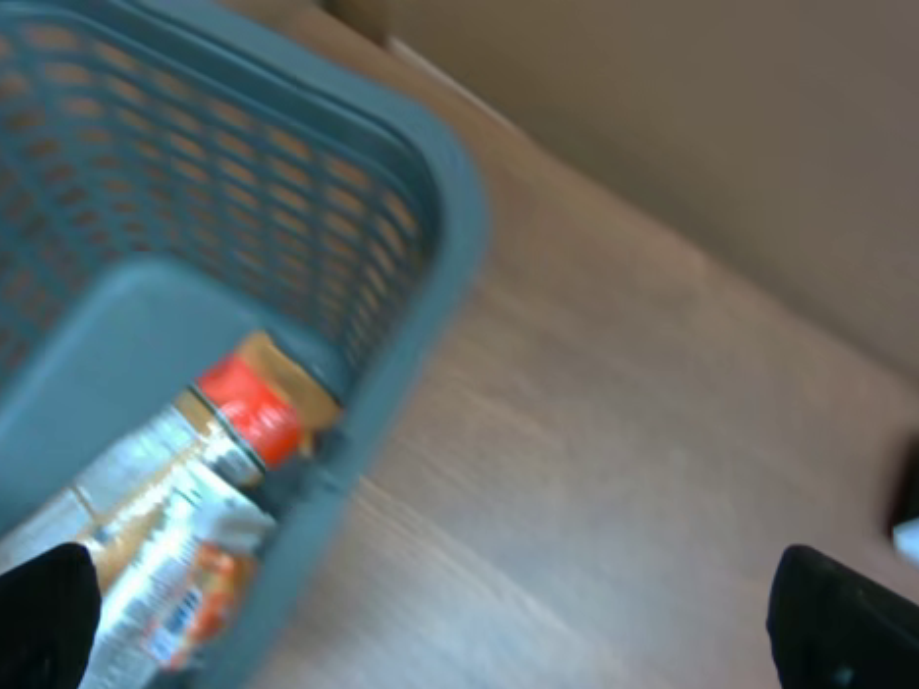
fingertip distance (the grey basket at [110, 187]):
42.5cm
